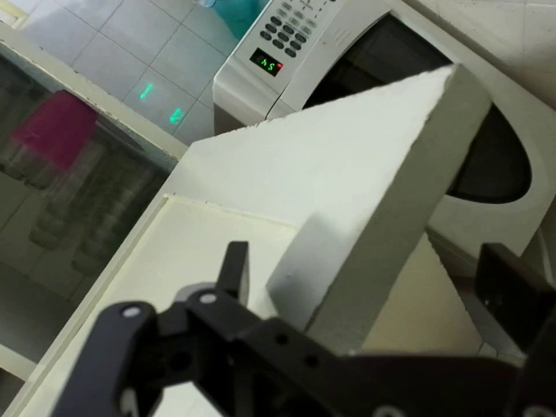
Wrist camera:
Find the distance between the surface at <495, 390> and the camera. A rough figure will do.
Close to 3 in.
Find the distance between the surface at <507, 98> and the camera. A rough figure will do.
Close to 23 in.
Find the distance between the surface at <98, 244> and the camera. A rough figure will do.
Close to 31 in.
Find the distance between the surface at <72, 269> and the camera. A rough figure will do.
Close to 32 in.
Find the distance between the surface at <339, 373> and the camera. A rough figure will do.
Close to 3 in.
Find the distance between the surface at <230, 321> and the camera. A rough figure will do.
Close to 4 in.
